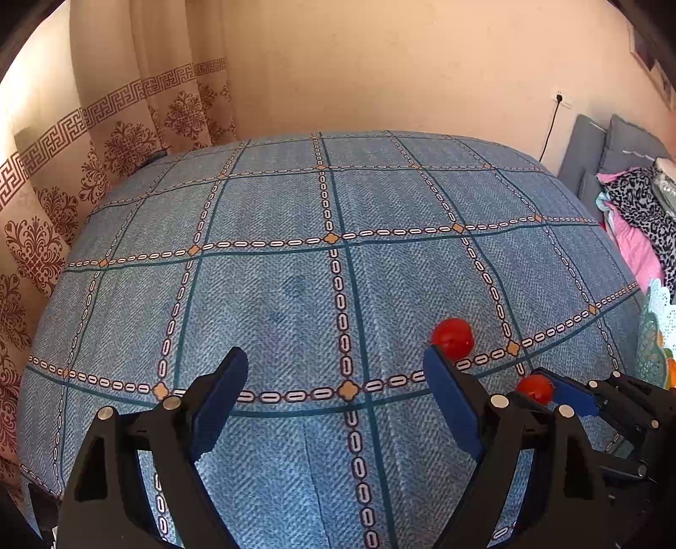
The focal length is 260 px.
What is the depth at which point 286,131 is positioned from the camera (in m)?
0.93

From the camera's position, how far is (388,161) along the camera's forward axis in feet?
1.07

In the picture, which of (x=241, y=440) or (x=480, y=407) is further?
(x=241, y=440)

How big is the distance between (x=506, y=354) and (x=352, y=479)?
0.445ft

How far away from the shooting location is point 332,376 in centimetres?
15.2

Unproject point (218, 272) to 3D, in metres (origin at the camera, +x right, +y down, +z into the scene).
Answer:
(-0.096, -0.006, 0.198)

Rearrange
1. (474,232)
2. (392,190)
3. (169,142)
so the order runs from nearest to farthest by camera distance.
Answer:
(474,232)
(392,190)
(169,142)

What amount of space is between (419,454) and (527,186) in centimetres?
37.5

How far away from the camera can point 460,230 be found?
235mm

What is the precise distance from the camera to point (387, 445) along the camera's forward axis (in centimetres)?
12.5

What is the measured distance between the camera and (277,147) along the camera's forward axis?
1.184 ft

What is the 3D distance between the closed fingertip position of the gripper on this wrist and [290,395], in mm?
46

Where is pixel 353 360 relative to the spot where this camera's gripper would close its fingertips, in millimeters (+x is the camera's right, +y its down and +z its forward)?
(12, 17, 29)

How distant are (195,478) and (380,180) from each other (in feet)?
1.01

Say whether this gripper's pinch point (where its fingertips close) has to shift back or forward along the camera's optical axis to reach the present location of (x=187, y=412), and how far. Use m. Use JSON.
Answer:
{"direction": "back", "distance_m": 0.063}

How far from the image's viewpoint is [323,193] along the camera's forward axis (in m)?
0.27

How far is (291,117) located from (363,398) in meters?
1.05

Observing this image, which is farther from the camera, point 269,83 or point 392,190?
point 269,83

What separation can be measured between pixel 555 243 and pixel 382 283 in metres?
0.23

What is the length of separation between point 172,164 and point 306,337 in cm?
39.3

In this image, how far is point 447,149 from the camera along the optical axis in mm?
365

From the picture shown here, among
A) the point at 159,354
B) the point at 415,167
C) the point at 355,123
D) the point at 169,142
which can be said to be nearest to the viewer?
the point at 159,354

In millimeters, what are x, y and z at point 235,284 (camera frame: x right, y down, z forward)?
(-79, 4, 193)

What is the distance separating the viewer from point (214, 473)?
0.11 metres

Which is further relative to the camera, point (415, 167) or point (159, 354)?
point (415, 167)

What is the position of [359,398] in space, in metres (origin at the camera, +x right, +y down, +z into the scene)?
(0.015, 0.072, 0.145)

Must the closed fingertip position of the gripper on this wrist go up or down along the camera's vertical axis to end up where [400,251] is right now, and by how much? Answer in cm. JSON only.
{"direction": "up", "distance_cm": 5.9}
